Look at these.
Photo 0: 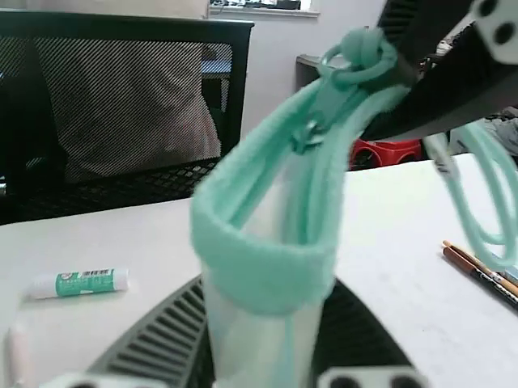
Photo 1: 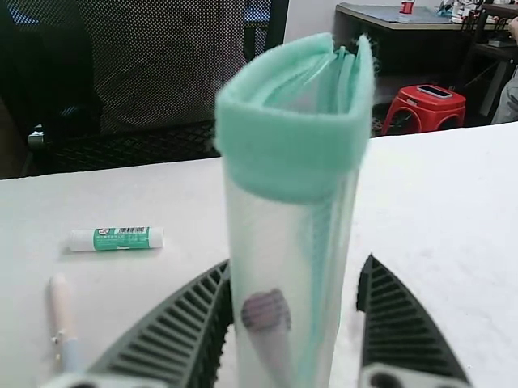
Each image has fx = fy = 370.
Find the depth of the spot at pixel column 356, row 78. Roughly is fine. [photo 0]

14 centimetres

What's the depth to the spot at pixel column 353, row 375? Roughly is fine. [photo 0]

9 centimetres

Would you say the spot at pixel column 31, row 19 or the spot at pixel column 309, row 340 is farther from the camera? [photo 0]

the spot at pixel column 31, row 19

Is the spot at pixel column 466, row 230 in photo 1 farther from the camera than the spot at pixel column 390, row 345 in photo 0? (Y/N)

Y

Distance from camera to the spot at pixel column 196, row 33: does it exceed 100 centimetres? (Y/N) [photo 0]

N

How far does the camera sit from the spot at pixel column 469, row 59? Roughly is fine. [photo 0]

11 centimetres

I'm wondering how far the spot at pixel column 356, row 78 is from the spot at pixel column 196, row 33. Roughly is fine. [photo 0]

59 centimetres

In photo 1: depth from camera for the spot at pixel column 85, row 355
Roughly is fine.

26 centimetres

